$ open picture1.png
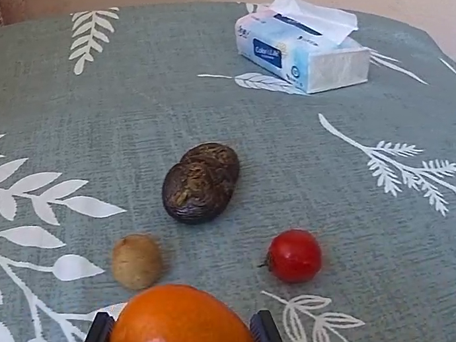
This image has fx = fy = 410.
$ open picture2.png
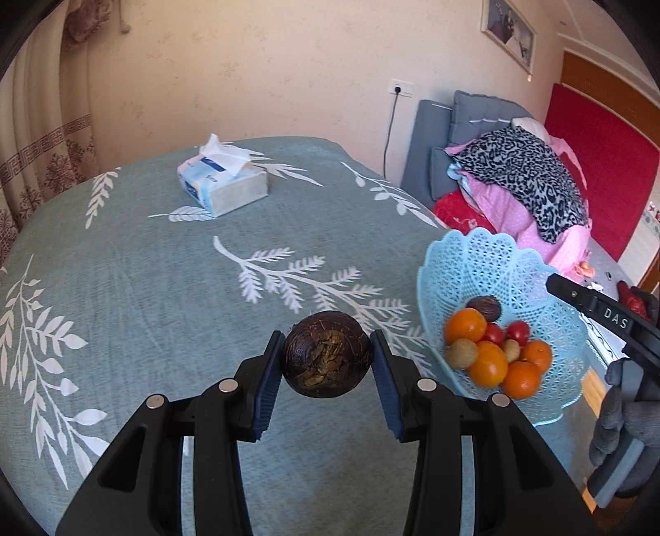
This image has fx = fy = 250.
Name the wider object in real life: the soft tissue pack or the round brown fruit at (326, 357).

The soft tissue pack

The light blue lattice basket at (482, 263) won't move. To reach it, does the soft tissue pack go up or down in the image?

Down

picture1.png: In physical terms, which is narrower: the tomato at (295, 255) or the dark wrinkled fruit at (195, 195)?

The tomato

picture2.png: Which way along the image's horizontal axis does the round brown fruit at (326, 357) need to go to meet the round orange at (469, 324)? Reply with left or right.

Right

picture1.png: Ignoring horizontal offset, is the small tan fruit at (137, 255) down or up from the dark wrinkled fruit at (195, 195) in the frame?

Down

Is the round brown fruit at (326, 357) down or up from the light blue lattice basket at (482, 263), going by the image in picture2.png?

Down

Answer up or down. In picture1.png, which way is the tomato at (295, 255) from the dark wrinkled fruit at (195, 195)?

Down

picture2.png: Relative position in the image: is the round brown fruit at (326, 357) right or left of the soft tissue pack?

Right

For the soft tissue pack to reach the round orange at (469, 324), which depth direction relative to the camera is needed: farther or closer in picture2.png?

Closer

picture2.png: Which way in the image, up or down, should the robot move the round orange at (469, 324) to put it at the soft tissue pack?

Up

